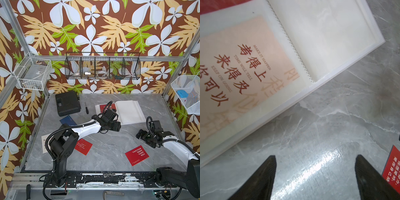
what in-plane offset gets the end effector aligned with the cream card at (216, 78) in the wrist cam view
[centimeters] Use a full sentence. The in-plane displacement between the gripper axis and the cream card at (216, 78) amounts to 11.6 centimeters to the left and 4.9 centimeters up.
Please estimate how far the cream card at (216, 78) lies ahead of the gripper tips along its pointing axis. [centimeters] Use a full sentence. Projected onto the approach axis, the distance from the fingertips to the cream card at (216, 78) comes to 6.5 centimeters.
